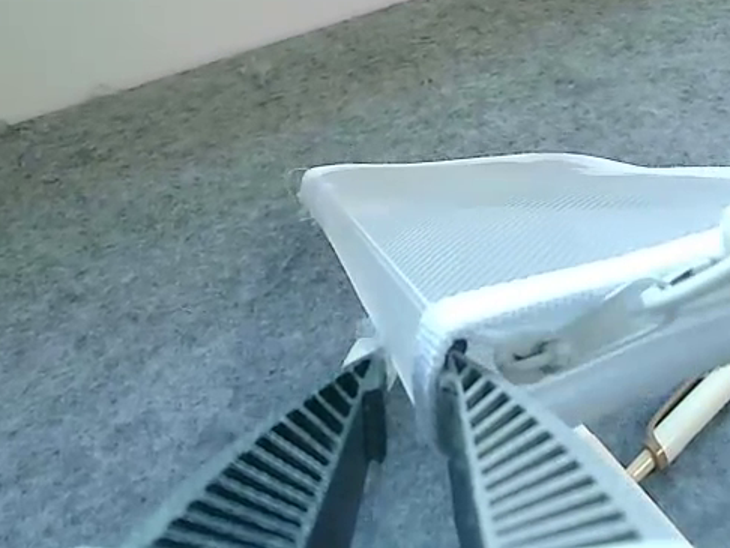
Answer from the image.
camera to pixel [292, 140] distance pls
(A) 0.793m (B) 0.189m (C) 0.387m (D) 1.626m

C

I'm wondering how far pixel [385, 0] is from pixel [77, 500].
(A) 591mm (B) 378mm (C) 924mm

B

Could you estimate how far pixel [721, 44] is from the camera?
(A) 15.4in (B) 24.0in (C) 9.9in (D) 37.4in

A

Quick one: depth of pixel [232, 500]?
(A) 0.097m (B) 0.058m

A

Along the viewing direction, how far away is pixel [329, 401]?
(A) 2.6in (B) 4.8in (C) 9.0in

B

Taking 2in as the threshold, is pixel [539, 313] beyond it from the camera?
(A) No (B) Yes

B

